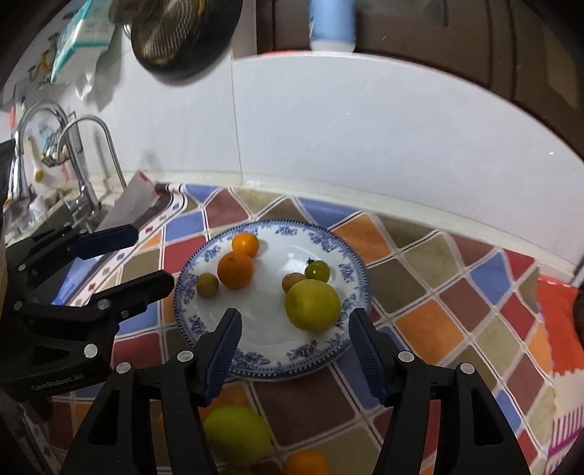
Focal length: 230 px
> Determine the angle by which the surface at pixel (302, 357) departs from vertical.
Roughly 76°
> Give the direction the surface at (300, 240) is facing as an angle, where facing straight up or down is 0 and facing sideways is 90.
Roughly 12°
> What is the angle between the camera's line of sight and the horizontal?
Roughly 40°
